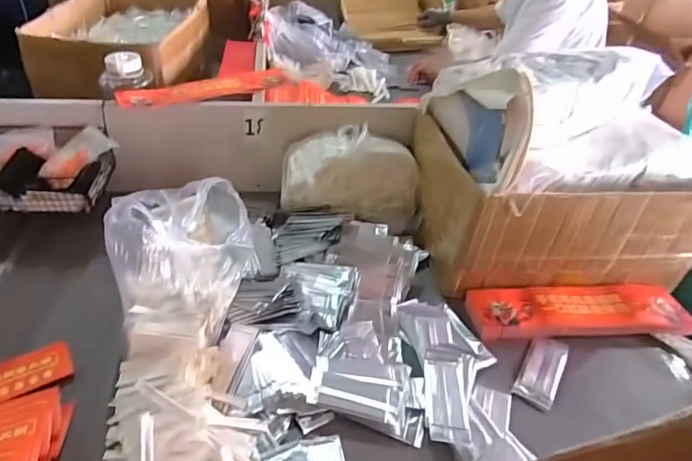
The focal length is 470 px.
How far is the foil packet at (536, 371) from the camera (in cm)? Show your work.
Edge pixels: (556, 340), (529, 405)
Real size ~ 10.1 cm
Apparent size = sqrt((556 - 529)**2 + (405 - 340)**2) = 70 px
Distance from the camera = focal length * real size / apparent size = 470 * 10.1 / 70 = 67.8 cm
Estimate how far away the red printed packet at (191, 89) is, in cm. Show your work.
Edge pixels: (117, 103), (290, 77)
Real size ~ 34.7 cm
Apparent size = sqrt((290 - 117)**2 + (103 - 77)**2) = 175 px
Distance from the camera = focal length * real size / apparent size = 470 * 34.7 / 175 = 93.2 cm
